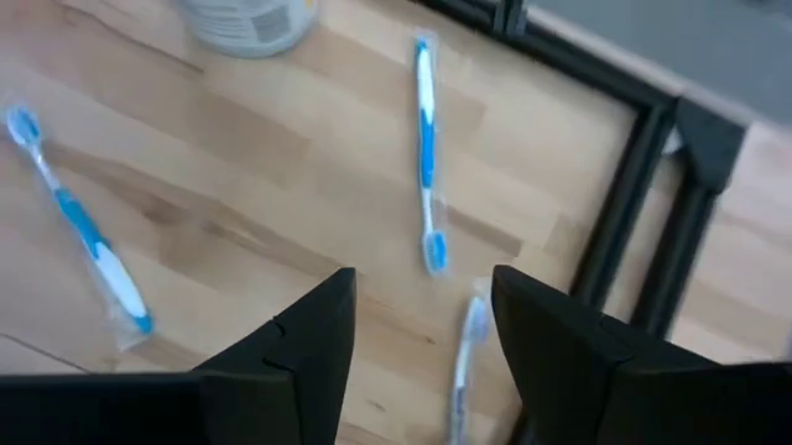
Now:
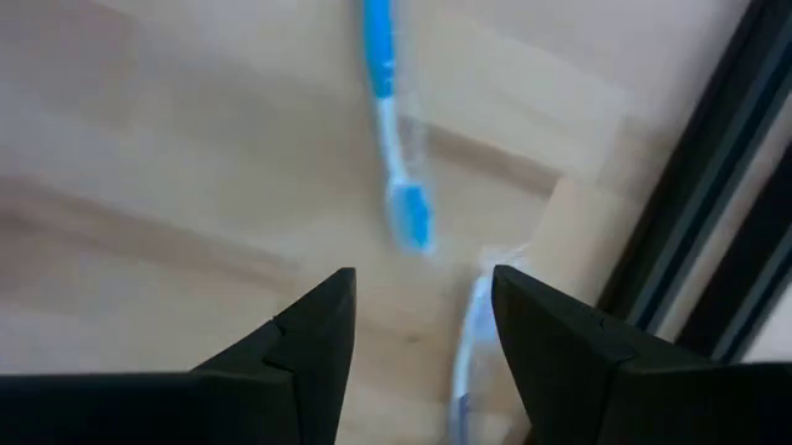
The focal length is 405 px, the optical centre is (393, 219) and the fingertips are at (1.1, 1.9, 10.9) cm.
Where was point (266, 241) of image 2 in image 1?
[351, 261]
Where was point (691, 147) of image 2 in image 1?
[597, 234]
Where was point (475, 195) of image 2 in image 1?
[473, 247]
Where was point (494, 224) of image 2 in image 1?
[484, 265]
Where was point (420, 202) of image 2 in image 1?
[442, 242]
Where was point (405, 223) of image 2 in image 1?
[433, 256]
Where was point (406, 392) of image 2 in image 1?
[421, 383]
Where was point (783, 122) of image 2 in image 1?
[648, 225]
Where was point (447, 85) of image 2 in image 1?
[460, 187]
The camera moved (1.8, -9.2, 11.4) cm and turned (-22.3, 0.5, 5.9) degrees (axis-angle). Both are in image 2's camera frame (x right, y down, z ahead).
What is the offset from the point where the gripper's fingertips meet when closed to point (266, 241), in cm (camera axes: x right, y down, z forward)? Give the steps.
Match in image 1: (351, 261)
Lens distortion: small
With the camera's turn undone = (351, 261) rotated by (22.3, -0.5, -5.9) degrees = (342, 105)
Parallax in y = 105 - 241 = -136 px
Pixels from centre = 105 - 219 = -114 px
Depth = (focal length * move down - pixels from centre * move ahead) / parallax = (405 * (-9.2) - (-114) * 11.4) / (-136) = (-3726 - (-1299.6)) / (-136) = -2426.4 / (-136) = 17.8 cm
Right of the camera = (x - centre x) * depth / focal length = (266 - 393) * 17.8 / 405 = -5.6 cm
Down from the camera = (y - centre y) * depth / focal length = (241 - 219) * 17.8 / 405 = 1.0 cm
From the fingertips = (right, down, depth) - fingertips = (-5.6, 1.0, 17.8) - (1.1, 1.9, 10.9) = (-6.7, -0.9, 6.9) cm
If I closed now, would that point be between the fingertips? no
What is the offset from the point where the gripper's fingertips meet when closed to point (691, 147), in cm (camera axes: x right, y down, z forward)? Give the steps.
Match in image 1: (597, 234)
Lens distortion: small
With the camera's turn undone = (597, 234) rotated by (22.3, -0.5, -5.9) degrees = (600, 47)
Parallax in y = 47 - 147 = -100 px
Pixels from centre = 47 - 219 = -172 px
Depth = (focal length * move down - pixels from centre * move ahead) / parallax = (405 * (-9.2) - (-172) * 11.4) / (-100) = (-3726 - (-1960.8)) / (-100) = -1765.2 / (-100) = 17.7 cm
Right of the camera ~ 13.2 cm
Down from the camera ~ -3.2 cm
From the fingertips = (right, down, depth) - fingertips = (13.2, -3.2, 17.7) - (1.1, 1.9, 10.9) = (12.1, -5.1, 6.8) cm
If I closed now, would that point be between the fingertips? no
